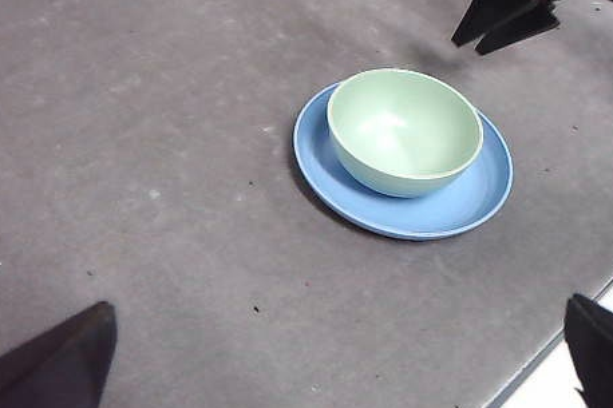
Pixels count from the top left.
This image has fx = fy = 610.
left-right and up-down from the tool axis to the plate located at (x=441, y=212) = right 8.3cm, down 14.7cm
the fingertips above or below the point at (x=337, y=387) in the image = above
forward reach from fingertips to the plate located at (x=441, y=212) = 37.2cm
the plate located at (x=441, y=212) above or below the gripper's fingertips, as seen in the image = above
